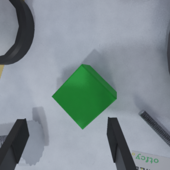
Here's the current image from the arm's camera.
gripper cam: up or down to line up with the block located at column 85, row 95? Tell me briefly.
Up, toward the block located at column 85, row 95.
gripper cam: up or down to line up with the bolt located at column 29, row 152? Tell me briefly.
Down, toward the bolt located at column 29, row 152.
side-to-side offset of the bolt located at column 29, row 152 from fingertips
In cm, please. No need to be exact. Tell me briefly.
Best guess: 4 cm left.
Find the depth of the bolt located at column 29, row 152. In cm, please. No need to be exact. Tell me briefly.
Estimated at 16 cm.
Looking at the image, does the block located at column 85, row 95 sit to the right of the end effector?
yes
